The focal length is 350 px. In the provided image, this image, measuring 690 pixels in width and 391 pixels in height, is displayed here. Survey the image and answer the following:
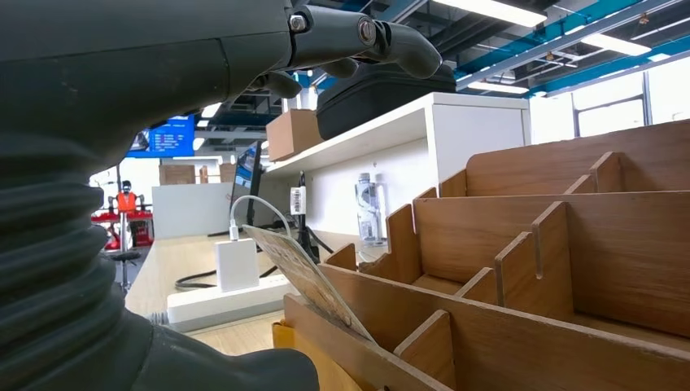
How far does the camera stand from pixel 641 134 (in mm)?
166

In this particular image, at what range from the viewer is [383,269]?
0.721 ft

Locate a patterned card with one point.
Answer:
(305,281)

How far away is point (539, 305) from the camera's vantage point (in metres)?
0.14

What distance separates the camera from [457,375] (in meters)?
0.12

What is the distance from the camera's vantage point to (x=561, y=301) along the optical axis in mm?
144

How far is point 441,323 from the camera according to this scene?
0.11 metres
